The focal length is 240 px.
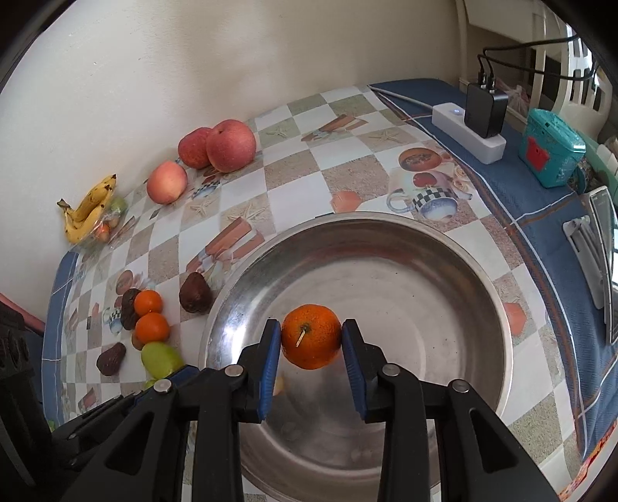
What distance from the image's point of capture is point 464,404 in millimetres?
56

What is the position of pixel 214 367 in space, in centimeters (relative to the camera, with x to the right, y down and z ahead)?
(-7.7, 8.4, 17.3)

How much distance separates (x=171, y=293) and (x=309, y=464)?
0.784 ft

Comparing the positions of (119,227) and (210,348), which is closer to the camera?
(210,348)

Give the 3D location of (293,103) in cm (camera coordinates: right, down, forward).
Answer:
(-2.8, -30.9, 37.6)

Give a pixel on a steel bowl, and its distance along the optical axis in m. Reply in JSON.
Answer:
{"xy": [425, 309], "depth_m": 0.174}

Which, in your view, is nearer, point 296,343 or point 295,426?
point 296,343

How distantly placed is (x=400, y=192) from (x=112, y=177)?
0.56 metres

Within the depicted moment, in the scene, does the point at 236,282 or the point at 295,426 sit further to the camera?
the point at 236,282

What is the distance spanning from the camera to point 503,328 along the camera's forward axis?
4.71 inches

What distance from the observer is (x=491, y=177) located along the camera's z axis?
0.670 feet

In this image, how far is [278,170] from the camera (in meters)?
0.29

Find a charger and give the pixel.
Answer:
(486,112)

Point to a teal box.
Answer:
[550, 152]

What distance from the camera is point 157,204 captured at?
37.4 cm

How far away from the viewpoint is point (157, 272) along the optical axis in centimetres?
27.8

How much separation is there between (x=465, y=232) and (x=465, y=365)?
123 millimetres

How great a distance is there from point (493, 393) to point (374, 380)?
0.12 m

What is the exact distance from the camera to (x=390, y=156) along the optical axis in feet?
0.81

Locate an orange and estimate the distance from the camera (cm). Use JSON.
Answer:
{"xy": [311, 336], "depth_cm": 12.2}

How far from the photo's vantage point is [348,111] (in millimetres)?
333
